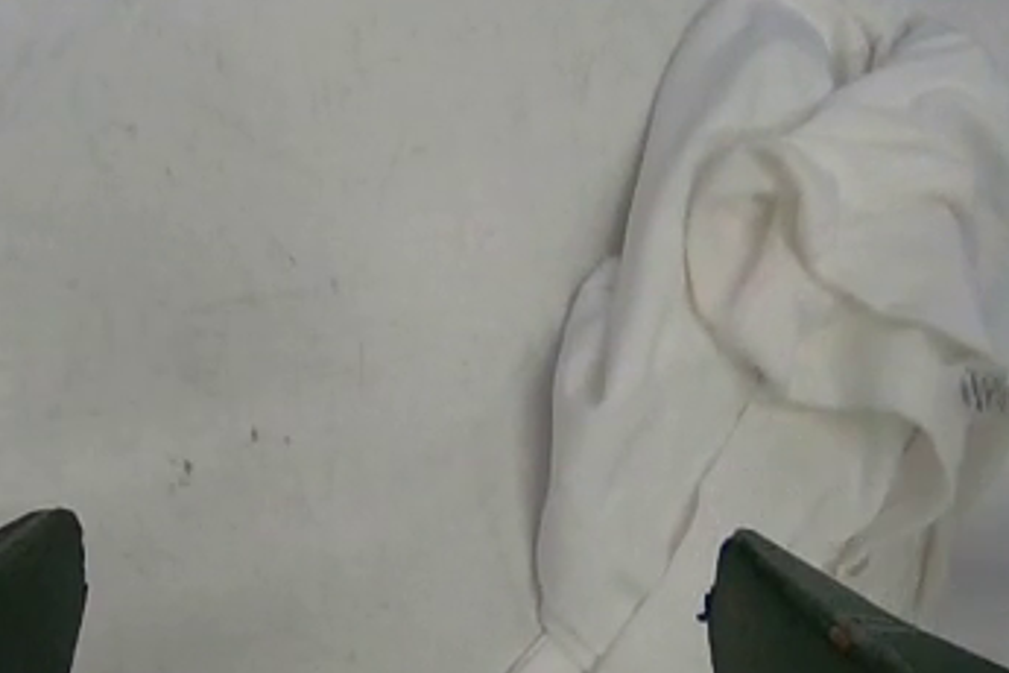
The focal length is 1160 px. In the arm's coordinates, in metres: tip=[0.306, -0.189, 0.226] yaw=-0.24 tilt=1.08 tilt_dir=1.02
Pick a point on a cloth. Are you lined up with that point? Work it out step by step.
Cloth: pixel (796, 364)
Spot straight below the gripper: (53, 540)
Gap right in the picture ≈ 0.248 m
Gap up in the picture ≈ 0.067 m
Picture right, in the arm's axes = (cos(yaw), sin(yaw)) = (cos(-0.24), sin(-0.24)) = (0.971, -0.238)
Picture up, in the arm's axes = (-sin(yaw), cos(yaw)) = (0.238, 0.971)
Move = gap right × picture right + gap up × picture up = 0.248 × (0.971, -0.238) + 0.067 × (0.238, 0.971) = (0.257, 0.006) m
Goal = tip + move = (0.306, -0.189) + (0.257, 0.006) = (0.563, -0.183) m
Distance to move = √(0.257² + 0.006²) = 0.257 m
Lined up (within 0.02 m)? 0.257 ≥ 0.02, so no
